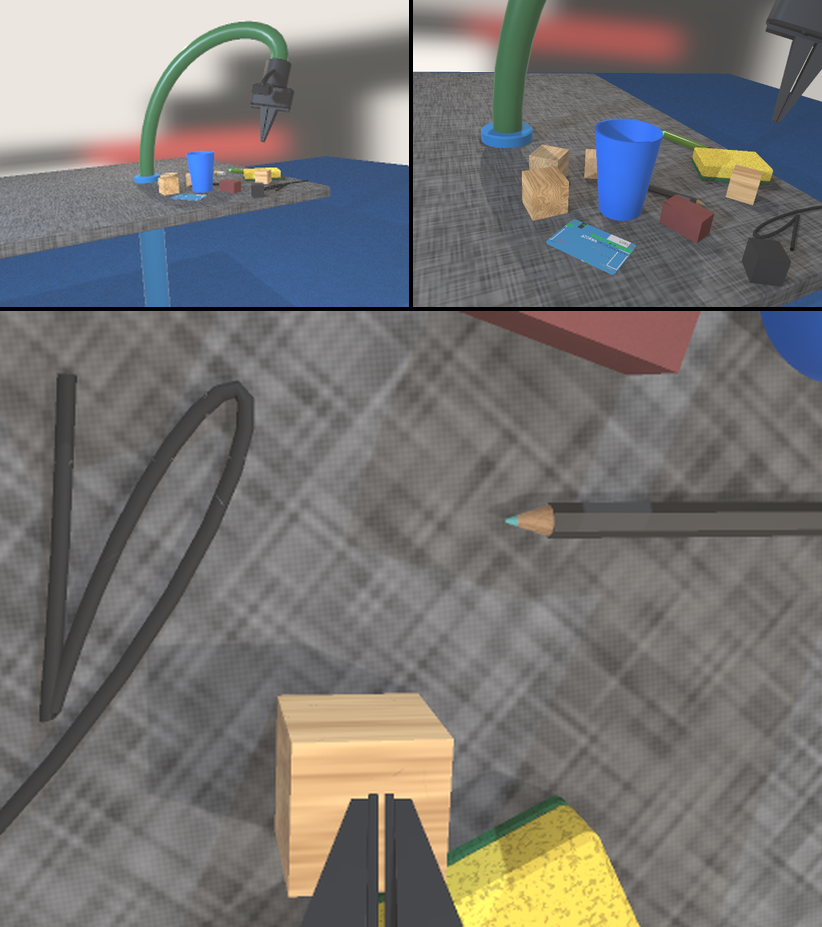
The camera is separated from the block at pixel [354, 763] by 23.6 cm.
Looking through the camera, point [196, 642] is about 26.1 cm away.
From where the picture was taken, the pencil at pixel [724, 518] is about 27.6 cm away.
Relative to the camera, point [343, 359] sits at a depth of 25.4 cm.
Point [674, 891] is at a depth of 30.9 cm.
